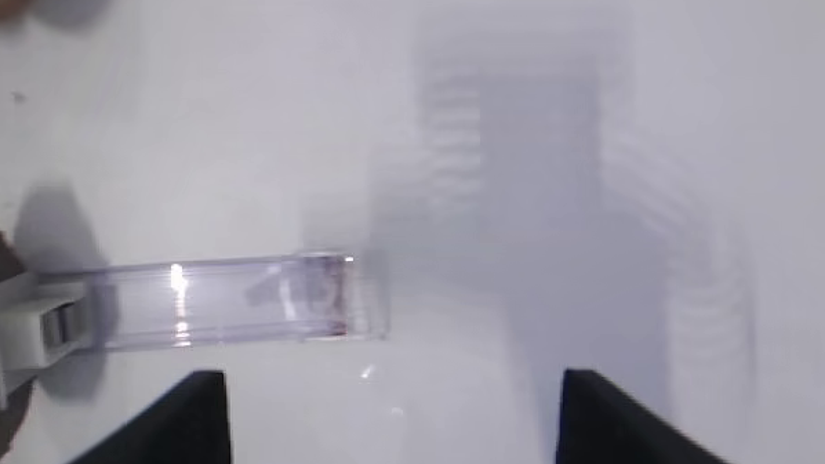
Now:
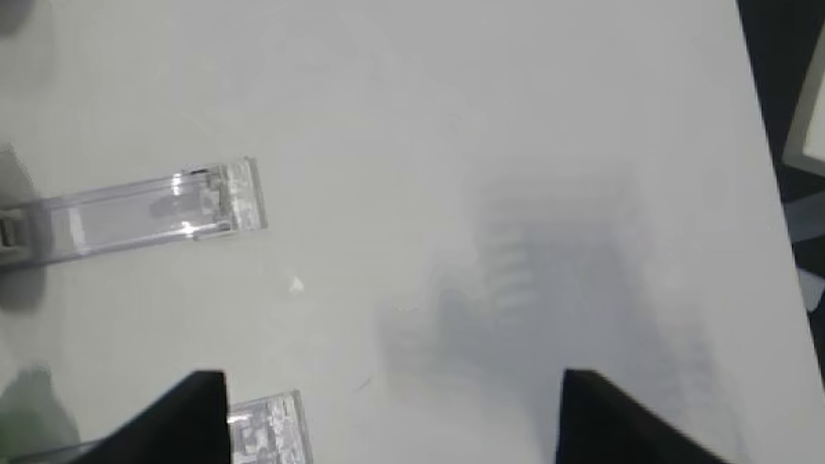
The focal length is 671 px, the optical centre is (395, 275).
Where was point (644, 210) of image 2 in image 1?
out of view
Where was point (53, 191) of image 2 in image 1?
[124, 256]
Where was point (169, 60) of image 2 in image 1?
[293, 102]
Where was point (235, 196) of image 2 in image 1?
[356, 296]
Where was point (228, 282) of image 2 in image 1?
[333, 395]
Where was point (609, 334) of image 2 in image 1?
out of view
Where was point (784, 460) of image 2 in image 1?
out of view
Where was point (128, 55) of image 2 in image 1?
[240, 88]
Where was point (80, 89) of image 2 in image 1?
[170, 124]
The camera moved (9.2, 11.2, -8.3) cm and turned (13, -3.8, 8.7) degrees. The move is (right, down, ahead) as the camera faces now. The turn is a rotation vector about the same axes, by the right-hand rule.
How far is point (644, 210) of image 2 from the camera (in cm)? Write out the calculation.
Same point in image 1: out of view, so can't triangulate
Estimated depth ≈ 35.5 cm
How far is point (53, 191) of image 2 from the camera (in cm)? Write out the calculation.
Same point in image 1: (124, 256)
Lens distortion: small
Corrected for the turn = (124, 256) rotated by (-13, 3.8, -8.7) degrees = (180, 447)
Disparity in y = 447 - 191 = 256 px
Pixels from centre = 447 - 275 = 172 px
Depth = (focal length · move down - pixels from centre · move ahead) / disparity = (671 · 11.2 - 172 · (-8.3)) / 256 = (7515.2 - (-1427.6)) / 256 = 8942.8 / 256 = 34.9 cm
